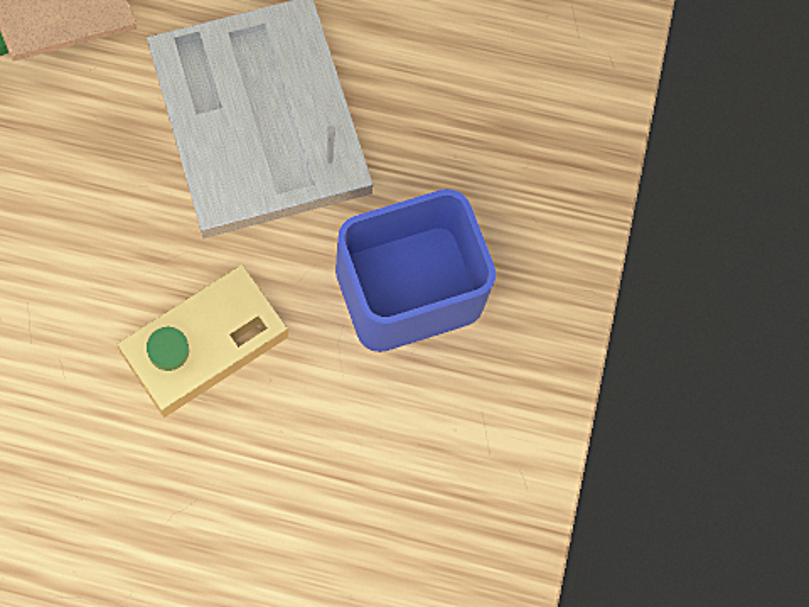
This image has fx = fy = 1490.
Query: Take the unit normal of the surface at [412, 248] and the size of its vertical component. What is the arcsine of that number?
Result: 90°
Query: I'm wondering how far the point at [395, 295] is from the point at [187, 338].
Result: 6.0 in
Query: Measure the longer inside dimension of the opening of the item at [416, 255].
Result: 3.4 in
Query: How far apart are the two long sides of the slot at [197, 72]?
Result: 0.8 in
